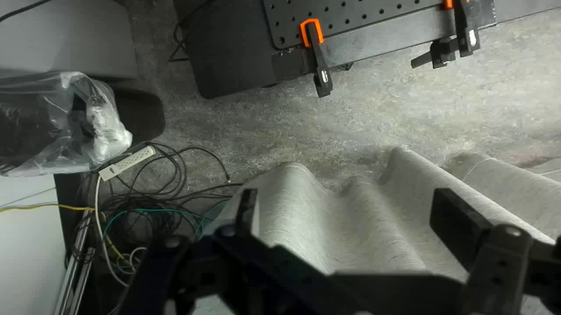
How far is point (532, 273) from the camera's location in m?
0.113

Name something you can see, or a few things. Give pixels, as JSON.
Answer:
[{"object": "black table", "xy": [236, 57]}, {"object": "curtain", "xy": [302, 205]}]
